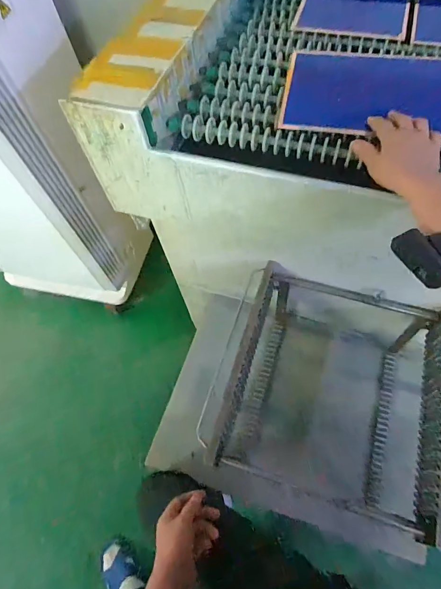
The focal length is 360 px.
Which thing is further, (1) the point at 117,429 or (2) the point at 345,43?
(1) the point at 117,429

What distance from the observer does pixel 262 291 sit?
72.8 cm

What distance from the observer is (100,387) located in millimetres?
1641

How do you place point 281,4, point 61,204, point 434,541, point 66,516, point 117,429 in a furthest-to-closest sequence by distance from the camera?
point 117,429
point 66,516
point 61,204
point 281,4
point 434,541

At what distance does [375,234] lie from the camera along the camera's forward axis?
2.030 feet

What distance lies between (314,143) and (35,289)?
1.38m

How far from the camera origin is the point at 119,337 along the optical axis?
1.68m

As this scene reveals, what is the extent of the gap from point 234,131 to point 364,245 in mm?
311

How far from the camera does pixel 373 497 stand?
747 millimetres

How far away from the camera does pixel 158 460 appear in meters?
0.84

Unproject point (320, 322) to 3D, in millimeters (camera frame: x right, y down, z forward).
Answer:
(254, 70, 907)

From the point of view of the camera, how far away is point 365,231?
62.4cm

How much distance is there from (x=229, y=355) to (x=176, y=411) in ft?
1.02

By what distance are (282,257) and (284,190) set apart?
204 millimetres

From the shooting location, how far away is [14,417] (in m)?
1.50

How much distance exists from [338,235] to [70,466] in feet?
4.65

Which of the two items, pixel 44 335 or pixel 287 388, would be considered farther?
pixel 44 335

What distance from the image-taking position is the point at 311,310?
909 mm

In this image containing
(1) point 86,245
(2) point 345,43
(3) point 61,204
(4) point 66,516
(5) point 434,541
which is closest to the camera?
(5) point 434,541

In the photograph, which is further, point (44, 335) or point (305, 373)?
point (44, 335)

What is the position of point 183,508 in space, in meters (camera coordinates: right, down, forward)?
(-0.060, 0.348, 0.597)

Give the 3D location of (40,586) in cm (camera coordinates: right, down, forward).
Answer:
(-59.8, 97.2, 124.9)

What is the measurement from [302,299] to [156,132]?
520mm
